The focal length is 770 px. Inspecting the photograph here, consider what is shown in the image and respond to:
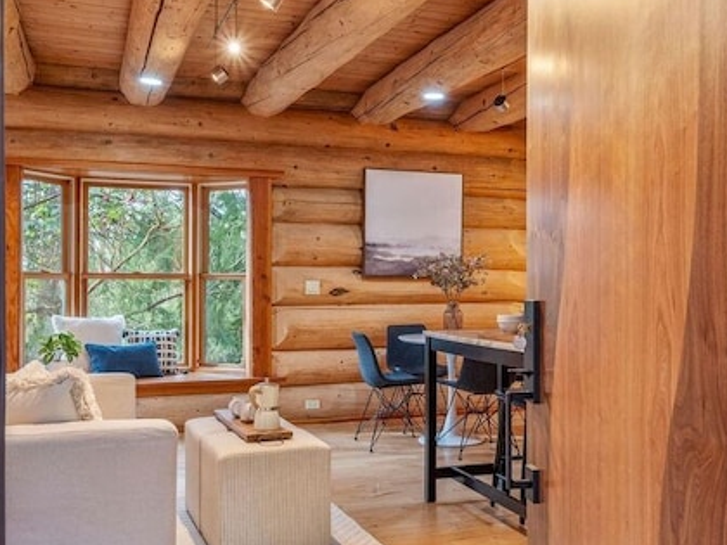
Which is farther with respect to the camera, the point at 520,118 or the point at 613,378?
the point at 520,118

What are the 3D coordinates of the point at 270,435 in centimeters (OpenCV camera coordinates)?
(-41, 72, 341)

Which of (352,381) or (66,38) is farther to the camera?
(352,381)

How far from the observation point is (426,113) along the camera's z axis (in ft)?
22.3

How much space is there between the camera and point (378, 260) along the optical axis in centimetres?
666

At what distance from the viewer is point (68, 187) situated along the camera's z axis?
20.5ft

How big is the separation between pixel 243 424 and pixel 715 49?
2.92 metres

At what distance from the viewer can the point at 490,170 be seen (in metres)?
7.09

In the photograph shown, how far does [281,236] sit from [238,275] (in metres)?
0.49

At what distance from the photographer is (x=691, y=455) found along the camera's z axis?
1174 mm

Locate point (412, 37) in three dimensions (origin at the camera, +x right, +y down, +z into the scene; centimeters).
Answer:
(34, -161, 528)

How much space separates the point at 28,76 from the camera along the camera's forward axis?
550 centimetres

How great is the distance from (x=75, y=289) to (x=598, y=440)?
18.1 feet

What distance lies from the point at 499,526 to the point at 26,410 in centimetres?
224

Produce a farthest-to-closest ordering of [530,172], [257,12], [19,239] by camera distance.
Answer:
[19,239] → [257,12] → [530,172]

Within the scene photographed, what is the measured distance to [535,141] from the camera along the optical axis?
1.64 m

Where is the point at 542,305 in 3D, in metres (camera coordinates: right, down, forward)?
(0.38, 0.07, 1.61)

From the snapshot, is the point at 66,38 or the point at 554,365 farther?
the point at 66,38

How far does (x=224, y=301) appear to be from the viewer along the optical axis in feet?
21.5

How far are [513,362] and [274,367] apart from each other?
10.6 feet

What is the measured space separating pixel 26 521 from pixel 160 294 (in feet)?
12.7

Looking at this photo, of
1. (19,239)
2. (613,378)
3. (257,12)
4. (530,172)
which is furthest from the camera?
(19,239)

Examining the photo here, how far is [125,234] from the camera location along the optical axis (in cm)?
638
